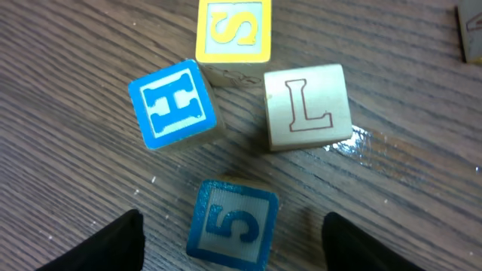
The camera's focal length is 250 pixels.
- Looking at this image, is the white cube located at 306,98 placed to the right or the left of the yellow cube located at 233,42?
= right
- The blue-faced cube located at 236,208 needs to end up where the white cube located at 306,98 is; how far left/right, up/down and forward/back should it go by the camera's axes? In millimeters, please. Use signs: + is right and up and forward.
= 27, 41, 4
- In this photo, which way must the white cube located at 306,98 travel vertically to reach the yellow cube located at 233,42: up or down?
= up
